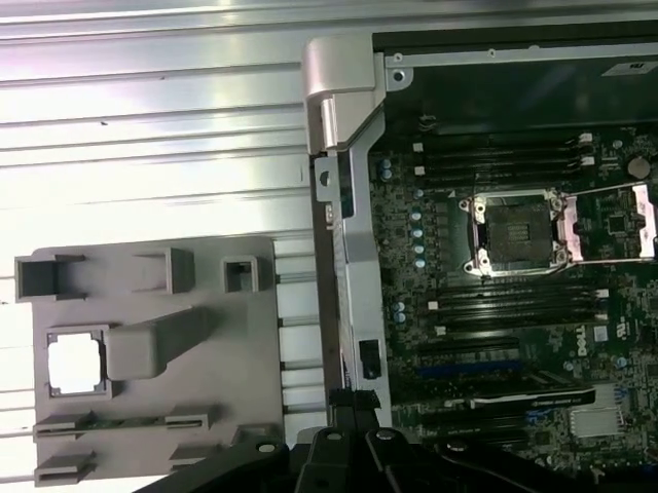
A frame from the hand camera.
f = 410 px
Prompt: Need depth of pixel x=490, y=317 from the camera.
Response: 357 mm.

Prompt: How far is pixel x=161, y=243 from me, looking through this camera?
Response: 369 mm.

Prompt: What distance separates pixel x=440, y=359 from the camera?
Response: 355 mm.

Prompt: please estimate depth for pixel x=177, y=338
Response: 283 mm.

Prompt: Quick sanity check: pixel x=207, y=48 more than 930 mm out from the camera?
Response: No.

